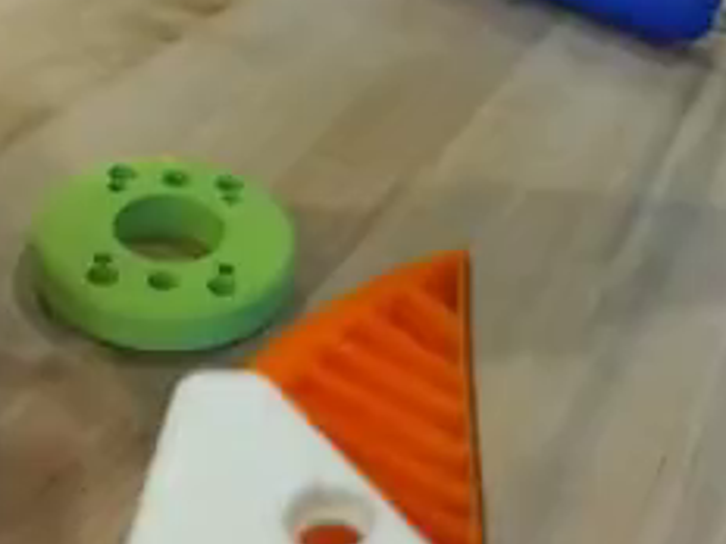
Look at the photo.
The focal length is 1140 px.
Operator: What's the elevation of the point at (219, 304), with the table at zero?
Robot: Approx. 2.0 cm.
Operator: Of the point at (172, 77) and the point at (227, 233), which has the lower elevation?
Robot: The point at (172, 77).
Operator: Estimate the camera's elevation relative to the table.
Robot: Approx. 27.4 cm.
